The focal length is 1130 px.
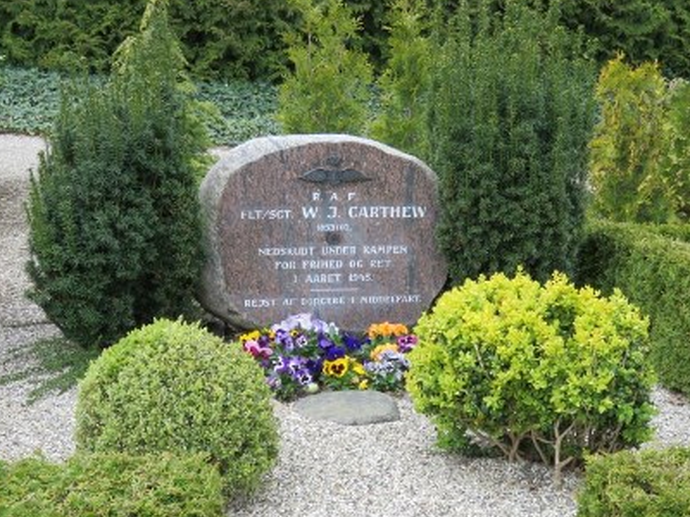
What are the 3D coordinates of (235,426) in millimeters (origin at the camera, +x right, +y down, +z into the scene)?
(-503, 773, 5196)

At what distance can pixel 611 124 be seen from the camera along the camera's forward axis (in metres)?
10.2

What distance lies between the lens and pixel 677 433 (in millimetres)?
6508

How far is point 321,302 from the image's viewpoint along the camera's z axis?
312 inches

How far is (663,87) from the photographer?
403 inches

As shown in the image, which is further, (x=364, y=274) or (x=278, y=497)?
(x=364, y=274)

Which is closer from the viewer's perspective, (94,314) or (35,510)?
(35,510)

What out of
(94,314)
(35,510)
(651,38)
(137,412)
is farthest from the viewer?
(651,38)

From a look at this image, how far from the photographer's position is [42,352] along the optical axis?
7571mm

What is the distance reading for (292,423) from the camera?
6.30 meters

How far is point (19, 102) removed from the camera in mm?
16119

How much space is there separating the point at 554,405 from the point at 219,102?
40.1 feet

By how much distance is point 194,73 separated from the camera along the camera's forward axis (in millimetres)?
17212

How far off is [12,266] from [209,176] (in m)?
2.77

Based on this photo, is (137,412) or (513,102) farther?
(513,102)

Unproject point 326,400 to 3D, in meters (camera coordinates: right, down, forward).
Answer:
(-0.11, 0.84, 6.62)

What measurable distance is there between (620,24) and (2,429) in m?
14.5

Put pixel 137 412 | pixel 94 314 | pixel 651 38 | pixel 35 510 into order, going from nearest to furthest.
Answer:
pixel 35 510 < pixel 137 412 < pixel 94 314 < pixel 651 38

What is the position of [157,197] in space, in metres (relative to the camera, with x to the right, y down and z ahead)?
(-1.20, -0.39, 7.29)

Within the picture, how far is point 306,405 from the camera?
6.58 meters

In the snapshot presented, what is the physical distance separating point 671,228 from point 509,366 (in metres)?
3.92

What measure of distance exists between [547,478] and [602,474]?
5.68ft

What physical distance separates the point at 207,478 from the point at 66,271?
11.6ft
